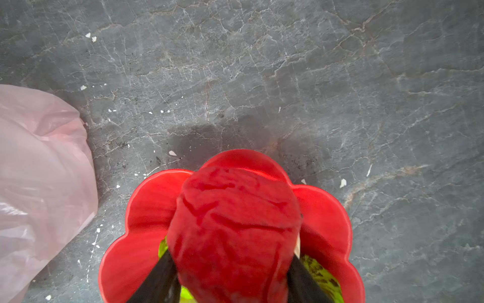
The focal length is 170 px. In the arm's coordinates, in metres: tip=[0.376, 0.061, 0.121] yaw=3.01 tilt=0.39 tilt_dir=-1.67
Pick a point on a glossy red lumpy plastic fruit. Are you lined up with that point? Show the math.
Glossy red lumpy plastic fruit: pixel (236, 223)
Where the gripper would land: (229, 248)
Offset right in the image ≈ 0.003 m
Offset up in the image ≈ 0.024 m
Image right, in the arm's axes = (cos(yaw), sin(yaw)) = (cos(3.01), sin(3.01)) = (-0.991, 0.131)
Image up, in the arm's axes = (-sin(yaw), cos(yaw)) = (-0.131, -0.991)
Move = offset right × image right + offset up × image up = 0.003 × (-0.991, 0.131) + 0.024 × (-0.131, -0.991) = (-0.006, -0.023) m
New position = tip + move = (0.376, 0.061) + (-0.006, -0.023) = (0.370, 0.038) m
Distance to move = √((-0.006)² + (-0.023)²) = 0.024 m
Lined up (within 0.02 m)? 0.024 ≥ 0.02, so no
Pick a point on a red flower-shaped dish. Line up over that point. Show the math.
Red flower-shaped dish: pixel (146, 204)
Where the gripper would land: (229, 248)
Offset right in the image ≈ -0.082 m
Offset up in the image ≈ -0.004 m
Image right, in the arm's axes = (cos(yaw), sin(yaw)) = (cos(3.01), sin(3.01)) = (-0.991, 0.131)
Image up, in the arm's axes = (-sin(yaw), cos(yaw)) = (-0.131, -0.991)
Move = offset right × image right + offset up × image up = -0.082 × (-0.991, 0.131) + (-0.004) × (-0.131, -0.991) = (0.082, -0.007) m
New position = tip + move = (0.376, 0.061) + (0.082, -0.007) = (0.458, 0.054) m
Distance to move = √(0.082² + (-0.007)²) = 0.082 m
Lined up before the move (within 0.02 m)? 0.082 ≥ 0.02, so no
